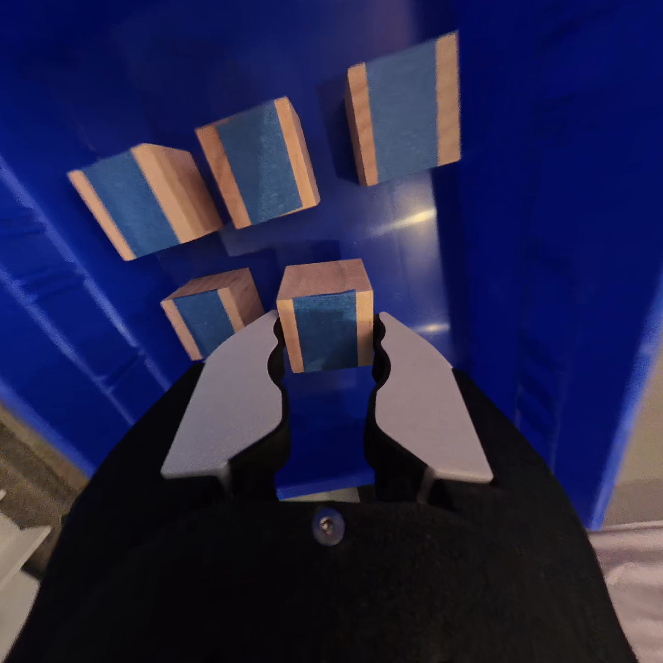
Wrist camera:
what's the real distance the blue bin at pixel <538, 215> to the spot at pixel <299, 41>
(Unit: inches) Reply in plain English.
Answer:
Going straight from the blue bin at pixel <538, 215> to the spot at pixel <299, 41> covers 5.0 inches.
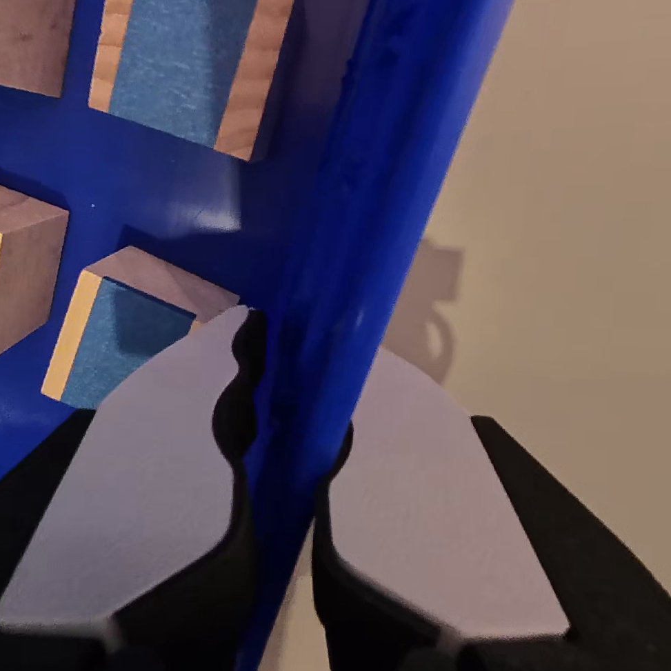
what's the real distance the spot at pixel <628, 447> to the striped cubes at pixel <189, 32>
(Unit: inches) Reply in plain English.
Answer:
Going straight from the spot at pixel <628, 447> to the striped cubes at pixel <189, 32> covers 7.4 inches.
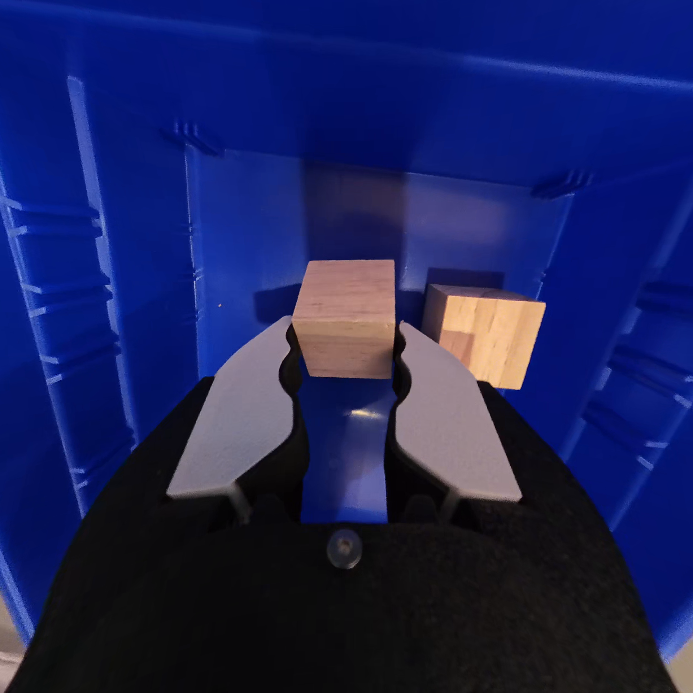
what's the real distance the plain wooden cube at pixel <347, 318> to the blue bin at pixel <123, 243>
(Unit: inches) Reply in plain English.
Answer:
Going straight from the plain wooden cube at pixel <347, 318> to the blue bin at pixel <123, 243> covers 3.7 inches.
